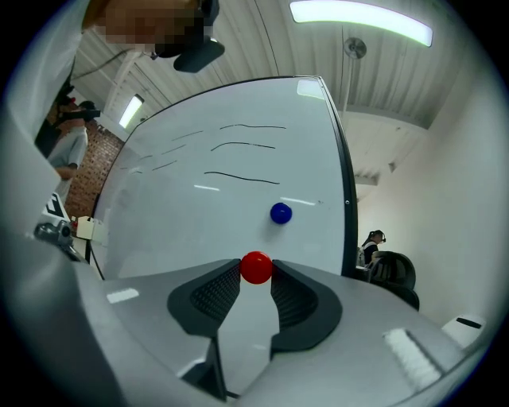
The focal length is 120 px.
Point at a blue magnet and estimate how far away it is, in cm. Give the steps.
Pixel: (281, 212)
Opposite edges: (273, 206), (288, 221)
Apparent size = √((288 − 273)² + (221 − 206)²) = 21 px
Real size ≈ 2.8 cm
Distance from the camera = focal length × real size ÷ apparent size = 120 × 2.8 ÷ 21 = 16.0 cm
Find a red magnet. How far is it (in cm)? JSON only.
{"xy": [257, 269], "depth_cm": 9.7}
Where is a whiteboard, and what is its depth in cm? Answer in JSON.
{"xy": [199, 214], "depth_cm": 18.4}
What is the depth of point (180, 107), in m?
0.40
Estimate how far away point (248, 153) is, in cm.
20.2
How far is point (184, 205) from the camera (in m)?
0.20
